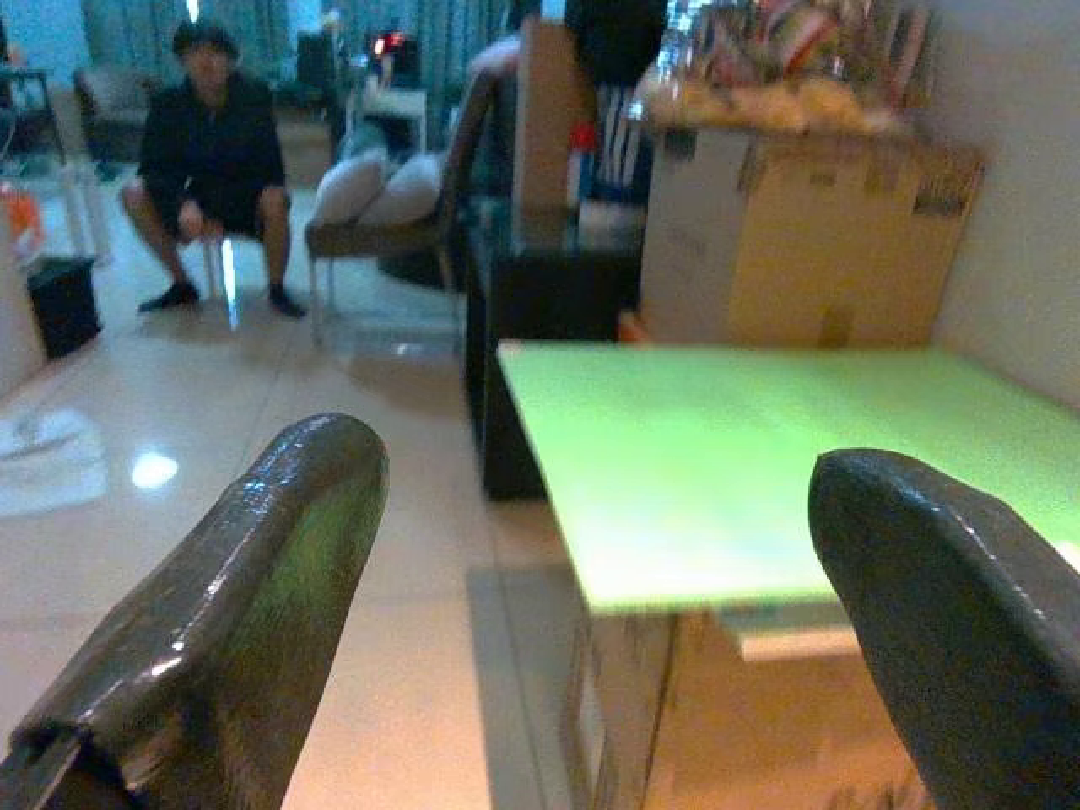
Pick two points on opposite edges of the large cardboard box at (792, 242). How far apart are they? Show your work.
Real span ≈ 43.8 cm
Endpoints: (646, 233), (954, 252)
Span in pixels = √((954 − 646)² + (252 − 233)²) = 309 px
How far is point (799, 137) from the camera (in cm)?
83.4
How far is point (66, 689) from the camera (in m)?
0.06
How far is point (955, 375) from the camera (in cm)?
84.2
